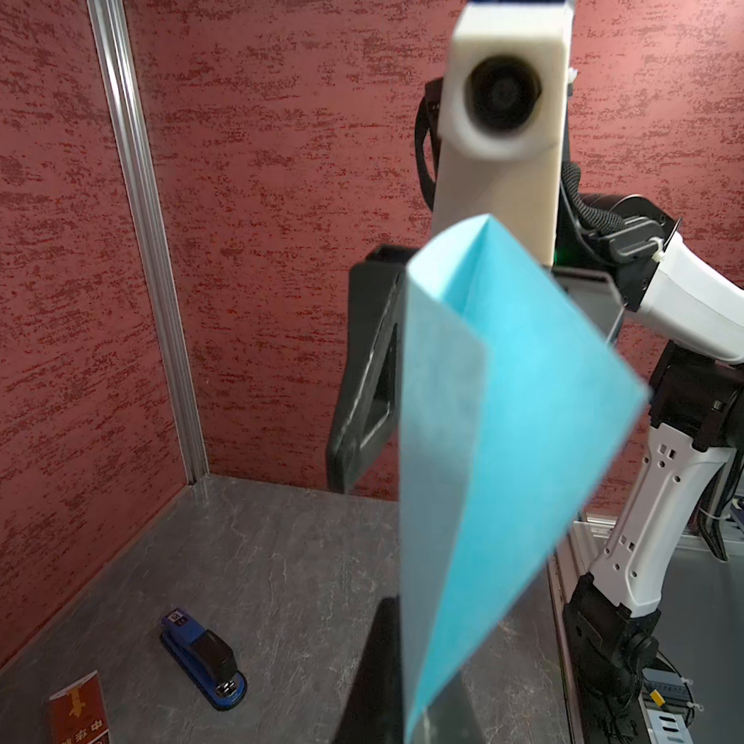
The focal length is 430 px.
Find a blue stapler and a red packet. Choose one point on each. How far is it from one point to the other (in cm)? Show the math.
Blue stapler: pixel (199, 650), depth ≈ 52.6 cm
Red packet: pixel (77, 705), depth ≈ 49.8 cm
Gap across the image ≈ 13.7 cm
Depth gap = 52.6 - 49.8 = 2.8 cm
Straight-line distance = sqrt(gap across the image^2 + depth gap^2) = sqrt(13.7^2 + 2.8^2) = 14.0 cm
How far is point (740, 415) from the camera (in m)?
0.373
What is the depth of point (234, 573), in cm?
69.4
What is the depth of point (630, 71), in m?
0.582
